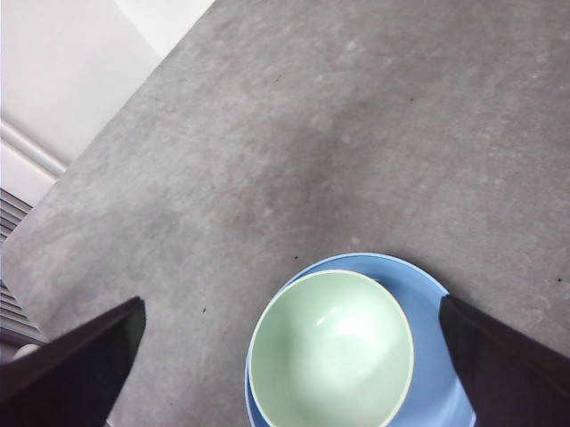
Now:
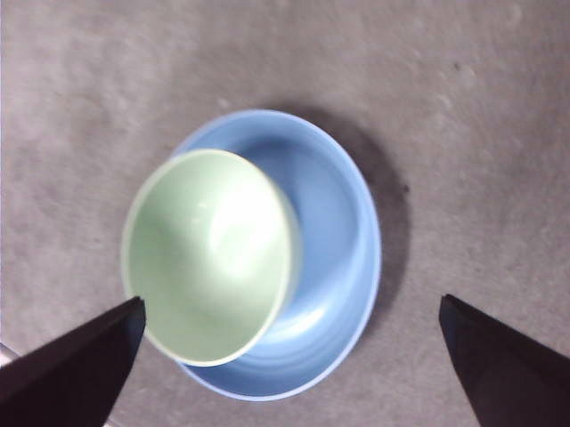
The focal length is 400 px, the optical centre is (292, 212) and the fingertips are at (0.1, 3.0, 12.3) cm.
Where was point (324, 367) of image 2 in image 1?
out of view
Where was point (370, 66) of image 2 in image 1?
[488, 255]
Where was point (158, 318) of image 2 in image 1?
[269, 404]
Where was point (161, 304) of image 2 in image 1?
[271, 394]
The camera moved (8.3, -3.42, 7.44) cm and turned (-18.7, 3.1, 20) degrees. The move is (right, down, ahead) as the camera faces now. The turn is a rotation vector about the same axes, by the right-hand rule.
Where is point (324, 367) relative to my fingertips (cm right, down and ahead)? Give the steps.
In image 1: out of view, so can't triangulate
Depth by eye ≈ 25.3 cm
Right of the camera = (x − centre x) × depth ÷ focal length = (324 − 292) × 25.3 ÷ 400 = 2.0 cm
Down from the camera = (y − centre y) × depth ÷ focal length = (367 − 212) × 25.3 ÷ 400 = 9.8 cm
Offset = (right, down, depth) − fingertips = (2.0, 9.8, 25.3) − (0.1, 3.0, 12.3) = (1.9, 6.8, 13.0) cm
Between the fingers? no
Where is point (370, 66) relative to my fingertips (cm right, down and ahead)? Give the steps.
In image 1: (488, 255)
Lens distortion: small
Without the rotation = (488, 255) rotated by (18.7, -3.1, -20) degrees = (450, 58)
Parallax in x = 450 − 370 = 80 px
Pixels from centre = 450 − 292 = 158 px
Depth = (focal length × move right − pixels from centre × move ahead) ÷ parallax = (400 × 8.3 − 158 × 7.44) ÷ 80 = (3320 − 1175.52) ÷ 80 = 2144.48 ÷ 80 = 26.8 cm
Right of the camera = (x − centre x) × depth ÷ focal length = (370 − 292) × 26.8 ÷ 400 = 5.2 cm
Down from the camera = (y − centre y) × depth ÷ focal length = (66 − 212) × 26.8 ÷ 400 = -9.8 cm
Offset = (right, down, depth) − fingertips = (5.2, -9.8, 26.8) − (0.1, 3.0, 12.3) = (5.1, -12.8, 14.5) cm
Between the fingers? no
